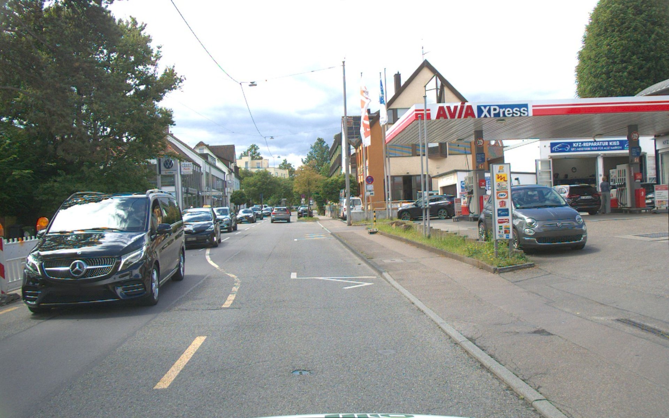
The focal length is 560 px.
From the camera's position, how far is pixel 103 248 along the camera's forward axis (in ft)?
28.0

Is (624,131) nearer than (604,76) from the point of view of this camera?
Yes

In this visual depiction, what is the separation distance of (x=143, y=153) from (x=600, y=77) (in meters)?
39.3

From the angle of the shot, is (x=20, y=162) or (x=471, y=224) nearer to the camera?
(x=471, y=224)

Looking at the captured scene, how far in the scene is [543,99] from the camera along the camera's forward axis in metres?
22.0

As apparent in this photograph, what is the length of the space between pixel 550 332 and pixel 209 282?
7.52 m

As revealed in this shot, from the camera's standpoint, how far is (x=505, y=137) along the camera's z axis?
91.9ft

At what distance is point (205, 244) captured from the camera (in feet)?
73.7

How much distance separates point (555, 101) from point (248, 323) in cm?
1827

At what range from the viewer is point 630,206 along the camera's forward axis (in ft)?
86.3

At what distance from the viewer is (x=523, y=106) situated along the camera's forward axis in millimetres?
21968

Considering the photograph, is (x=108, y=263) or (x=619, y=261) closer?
(x=108, y=263)

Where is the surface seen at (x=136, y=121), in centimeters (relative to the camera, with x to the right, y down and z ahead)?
(-1081, -425, 2980)

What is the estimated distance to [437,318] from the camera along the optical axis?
7797mm

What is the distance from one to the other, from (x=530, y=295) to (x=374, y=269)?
5358mm

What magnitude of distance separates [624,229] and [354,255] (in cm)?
821

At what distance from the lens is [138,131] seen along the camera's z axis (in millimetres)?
29663

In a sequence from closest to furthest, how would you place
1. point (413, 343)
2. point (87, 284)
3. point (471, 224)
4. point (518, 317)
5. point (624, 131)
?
point (413, 343), point (518, 317), point (87, 284), point (471, 224), point (624, 131)

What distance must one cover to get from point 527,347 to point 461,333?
947 millimetres

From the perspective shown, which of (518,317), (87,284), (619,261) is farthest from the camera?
(619,261)

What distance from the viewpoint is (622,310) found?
7410 millimetres

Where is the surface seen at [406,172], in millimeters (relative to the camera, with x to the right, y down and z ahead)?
(6061, -2901, 51267)

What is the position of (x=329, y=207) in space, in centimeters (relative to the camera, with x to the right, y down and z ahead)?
(-132, 22, 6775)
